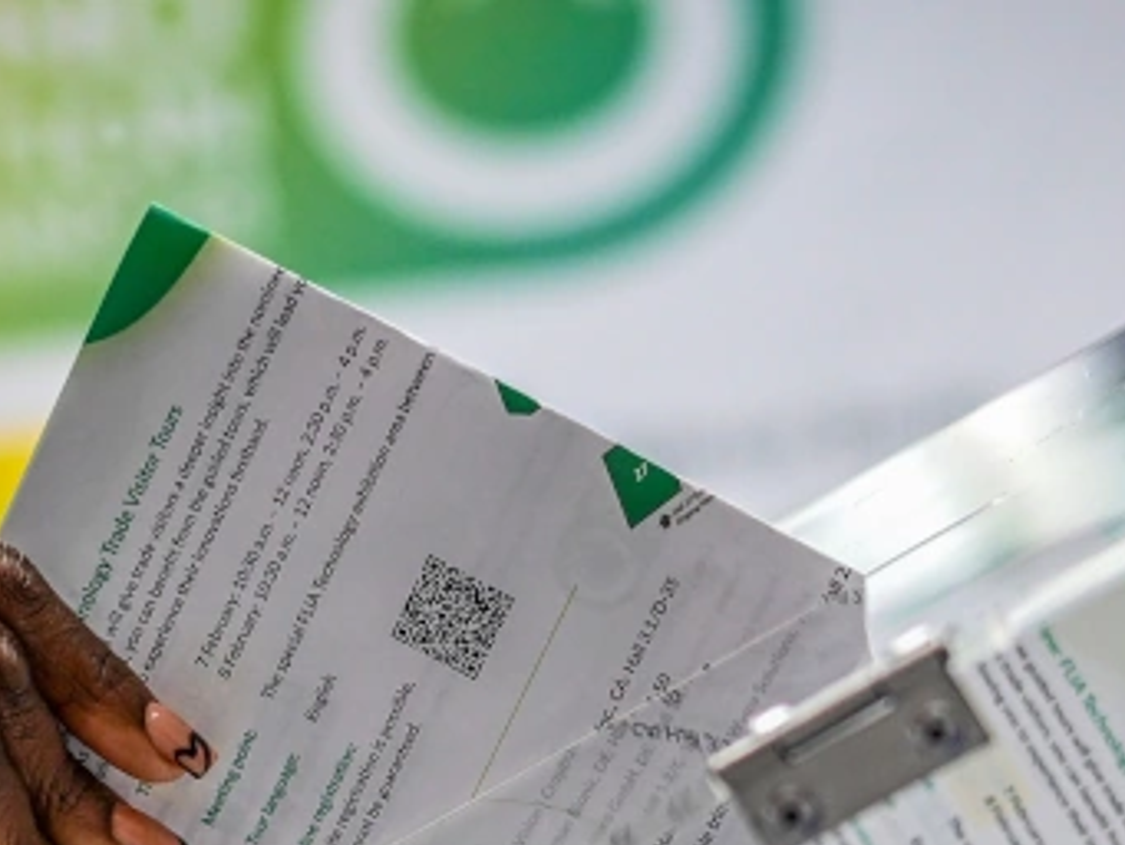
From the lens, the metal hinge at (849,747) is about 0.793 m away.
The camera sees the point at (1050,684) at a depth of 0.793 m.
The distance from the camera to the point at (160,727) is 0.882 m.
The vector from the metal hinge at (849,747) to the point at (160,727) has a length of 0.189 m.
